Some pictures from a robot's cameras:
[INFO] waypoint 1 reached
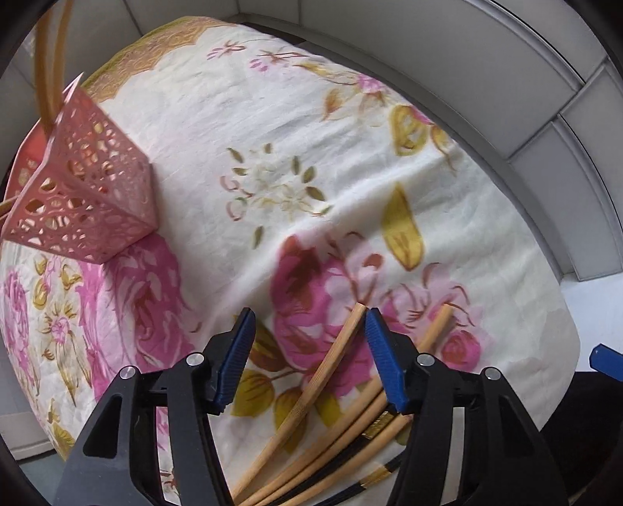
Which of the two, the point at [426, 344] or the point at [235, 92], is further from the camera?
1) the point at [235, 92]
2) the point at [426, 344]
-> 1)
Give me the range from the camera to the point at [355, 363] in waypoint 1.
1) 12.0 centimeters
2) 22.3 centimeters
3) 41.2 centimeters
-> 1)
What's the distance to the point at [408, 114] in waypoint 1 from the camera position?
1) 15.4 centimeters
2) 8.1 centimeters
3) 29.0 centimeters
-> 1)
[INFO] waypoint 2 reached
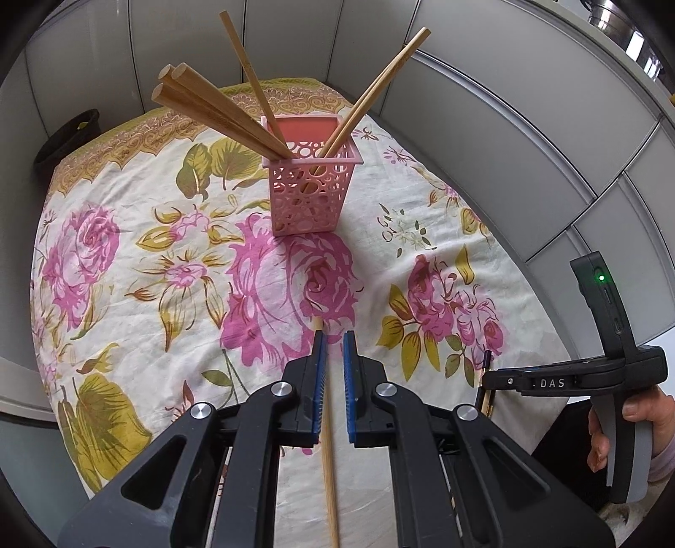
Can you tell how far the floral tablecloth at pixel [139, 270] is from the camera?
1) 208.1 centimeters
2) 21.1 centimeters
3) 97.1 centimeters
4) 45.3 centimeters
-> 2)
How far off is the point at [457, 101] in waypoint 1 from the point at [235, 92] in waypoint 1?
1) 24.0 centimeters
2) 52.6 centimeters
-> 2)
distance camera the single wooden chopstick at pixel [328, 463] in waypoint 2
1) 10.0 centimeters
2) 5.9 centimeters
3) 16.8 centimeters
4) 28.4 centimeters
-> 3)
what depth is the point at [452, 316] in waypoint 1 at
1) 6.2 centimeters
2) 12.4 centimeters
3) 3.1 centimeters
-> 2)
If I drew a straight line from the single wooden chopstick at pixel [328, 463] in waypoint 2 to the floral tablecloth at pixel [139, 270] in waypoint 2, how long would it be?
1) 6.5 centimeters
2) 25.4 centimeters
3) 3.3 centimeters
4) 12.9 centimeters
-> 2)
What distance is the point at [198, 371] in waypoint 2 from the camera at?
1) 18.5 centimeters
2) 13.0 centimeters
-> 1)
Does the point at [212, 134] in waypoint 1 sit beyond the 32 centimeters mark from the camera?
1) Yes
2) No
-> 2)
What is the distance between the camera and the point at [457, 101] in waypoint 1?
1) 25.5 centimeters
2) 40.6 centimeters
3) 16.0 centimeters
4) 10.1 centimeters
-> 2)
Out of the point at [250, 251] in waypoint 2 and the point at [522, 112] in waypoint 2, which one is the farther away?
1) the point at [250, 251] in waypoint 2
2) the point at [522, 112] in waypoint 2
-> 2)
